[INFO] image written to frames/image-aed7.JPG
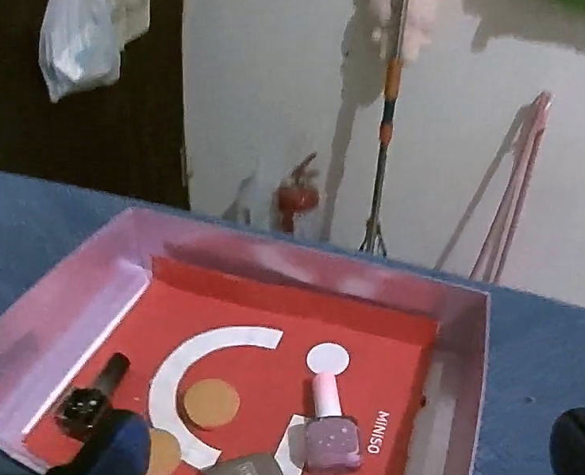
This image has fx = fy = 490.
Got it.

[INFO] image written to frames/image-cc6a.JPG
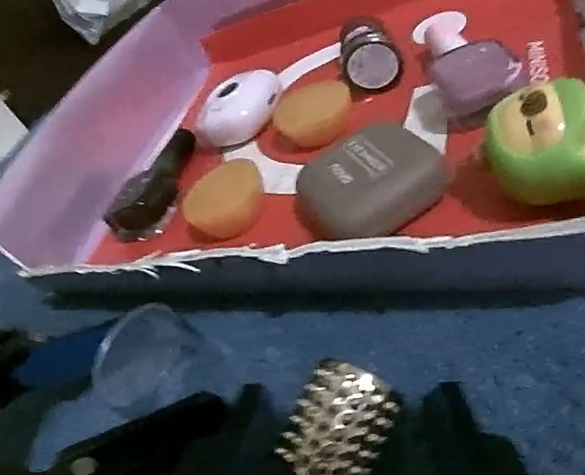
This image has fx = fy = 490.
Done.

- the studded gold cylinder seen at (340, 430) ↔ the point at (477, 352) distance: 46 mm
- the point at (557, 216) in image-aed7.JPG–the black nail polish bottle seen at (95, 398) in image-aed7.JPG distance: 1304 mm
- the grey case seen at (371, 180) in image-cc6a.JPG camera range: 161 mm
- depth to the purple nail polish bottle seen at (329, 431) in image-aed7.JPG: 291 mm
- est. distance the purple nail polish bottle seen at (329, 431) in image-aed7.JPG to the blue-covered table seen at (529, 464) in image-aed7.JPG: 146 mm
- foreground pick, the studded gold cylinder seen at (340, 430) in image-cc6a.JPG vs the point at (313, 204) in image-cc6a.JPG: the studded gold cylinder seen at (340, 430) in image-cc6a.JPG
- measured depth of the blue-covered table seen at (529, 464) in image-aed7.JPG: 283 mm
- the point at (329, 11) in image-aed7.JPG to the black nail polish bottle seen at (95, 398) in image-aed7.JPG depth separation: 916 mm
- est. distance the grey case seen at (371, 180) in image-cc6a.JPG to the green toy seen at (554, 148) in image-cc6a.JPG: 62 mm
